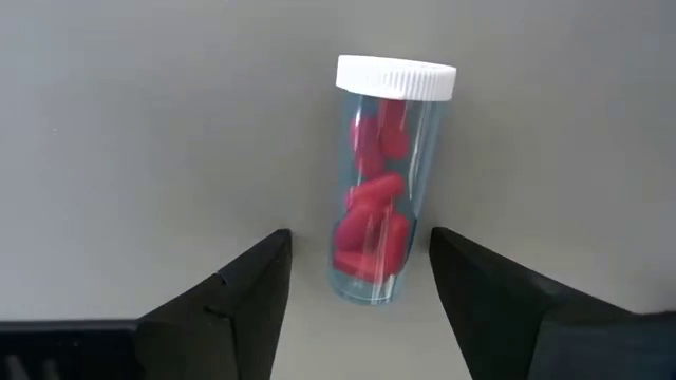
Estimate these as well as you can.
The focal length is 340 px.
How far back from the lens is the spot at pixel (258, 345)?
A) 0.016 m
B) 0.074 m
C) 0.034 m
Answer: B
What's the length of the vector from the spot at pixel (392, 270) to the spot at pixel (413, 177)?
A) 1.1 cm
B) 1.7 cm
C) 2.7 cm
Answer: C
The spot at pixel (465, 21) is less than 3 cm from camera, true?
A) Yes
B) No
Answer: B
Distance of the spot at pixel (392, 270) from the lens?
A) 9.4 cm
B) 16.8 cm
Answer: A
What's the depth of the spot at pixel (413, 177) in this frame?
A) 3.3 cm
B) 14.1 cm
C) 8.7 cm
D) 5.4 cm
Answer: C
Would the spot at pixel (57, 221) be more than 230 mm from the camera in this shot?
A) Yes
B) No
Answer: B
